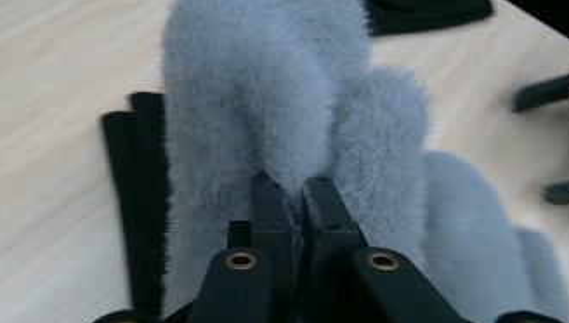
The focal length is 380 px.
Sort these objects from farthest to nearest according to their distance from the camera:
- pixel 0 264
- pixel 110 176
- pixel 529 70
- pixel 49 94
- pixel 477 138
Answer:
pixel 529 70 > pixel 477 138 > pixel 49 94 > pixel 110 176 > pixel 0 264

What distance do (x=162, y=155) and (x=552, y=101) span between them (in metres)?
0.307

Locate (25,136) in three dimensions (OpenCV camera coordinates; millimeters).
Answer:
(-172, -17, 237)

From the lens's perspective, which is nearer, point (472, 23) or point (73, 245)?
point (73, 245)

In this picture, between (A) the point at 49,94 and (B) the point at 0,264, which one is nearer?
(B) the point at 0,264

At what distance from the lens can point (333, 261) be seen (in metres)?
0.080

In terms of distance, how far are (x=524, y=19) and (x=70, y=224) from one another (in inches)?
17.76

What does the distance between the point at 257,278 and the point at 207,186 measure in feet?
0.184

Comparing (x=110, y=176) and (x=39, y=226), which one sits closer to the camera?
(x=39, y=226)

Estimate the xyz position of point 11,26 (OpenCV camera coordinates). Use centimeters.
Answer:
(-21.1, -10.4, 27.8)

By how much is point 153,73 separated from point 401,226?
0.231m

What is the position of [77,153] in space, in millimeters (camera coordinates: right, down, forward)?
(-137, -5, 238)

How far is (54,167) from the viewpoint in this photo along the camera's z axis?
23.0 cm

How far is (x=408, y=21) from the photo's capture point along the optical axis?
0.355 metres

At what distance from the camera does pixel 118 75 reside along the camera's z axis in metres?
0.274

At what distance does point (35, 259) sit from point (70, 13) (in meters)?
0.202

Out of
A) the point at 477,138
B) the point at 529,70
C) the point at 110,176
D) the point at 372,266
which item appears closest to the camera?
the point at 372,266

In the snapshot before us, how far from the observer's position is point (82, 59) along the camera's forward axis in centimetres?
27.5

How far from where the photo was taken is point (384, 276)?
6.8 cm

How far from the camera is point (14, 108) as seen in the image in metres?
0.245

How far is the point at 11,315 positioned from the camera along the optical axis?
0.186 meters

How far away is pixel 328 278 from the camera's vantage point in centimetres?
8.0

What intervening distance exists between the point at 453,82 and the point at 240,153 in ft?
0.936
